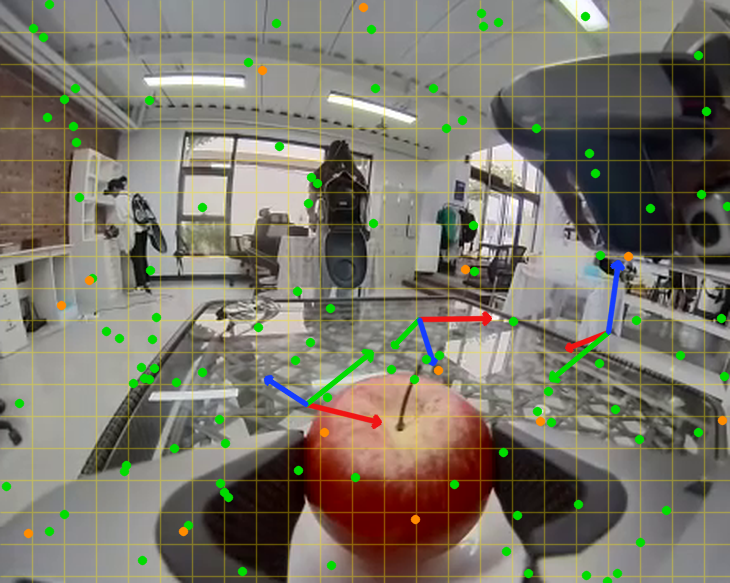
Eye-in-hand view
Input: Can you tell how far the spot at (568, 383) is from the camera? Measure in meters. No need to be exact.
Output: 0.2 m
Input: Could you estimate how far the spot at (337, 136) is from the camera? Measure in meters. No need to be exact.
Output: 3.6 m
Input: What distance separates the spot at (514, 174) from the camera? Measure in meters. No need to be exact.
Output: 4.7 m
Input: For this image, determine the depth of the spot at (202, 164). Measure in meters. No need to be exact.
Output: 3.2 m
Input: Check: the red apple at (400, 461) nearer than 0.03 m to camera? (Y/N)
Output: N
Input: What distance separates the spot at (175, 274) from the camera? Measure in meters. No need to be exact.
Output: 3.3 m
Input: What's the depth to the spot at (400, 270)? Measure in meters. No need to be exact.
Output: 4.3 m
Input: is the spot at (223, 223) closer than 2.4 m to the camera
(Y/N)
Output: N
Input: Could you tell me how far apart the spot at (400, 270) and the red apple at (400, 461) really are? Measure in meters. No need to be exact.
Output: 4.3 m
